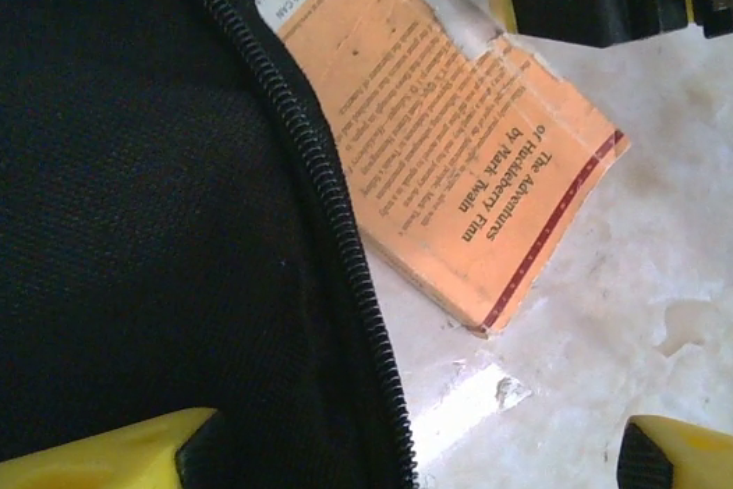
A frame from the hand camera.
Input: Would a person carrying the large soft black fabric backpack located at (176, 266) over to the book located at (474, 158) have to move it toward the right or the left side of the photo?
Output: right
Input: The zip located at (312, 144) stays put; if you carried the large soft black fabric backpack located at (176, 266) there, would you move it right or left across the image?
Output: right
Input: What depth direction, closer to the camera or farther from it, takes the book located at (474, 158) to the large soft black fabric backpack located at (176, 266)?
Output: closer
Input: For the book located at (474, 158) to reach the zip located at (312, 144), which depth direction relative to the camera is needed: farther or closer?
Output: closer
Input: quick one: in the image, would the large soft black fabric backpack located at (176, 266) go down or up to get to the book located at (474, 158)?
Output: up
